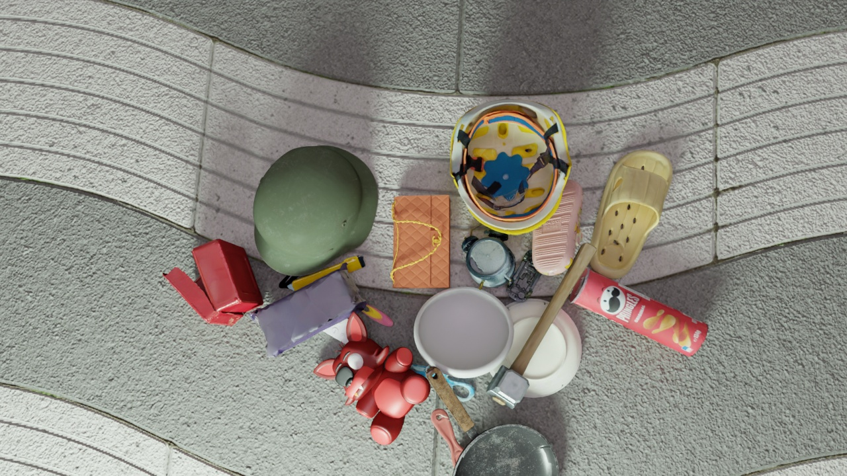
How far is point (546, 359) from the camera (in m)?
1.099
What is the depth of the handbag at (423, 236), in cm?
113.8
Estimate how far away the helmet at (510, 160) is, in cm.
110.7
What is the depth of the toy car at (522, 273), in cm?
113.3
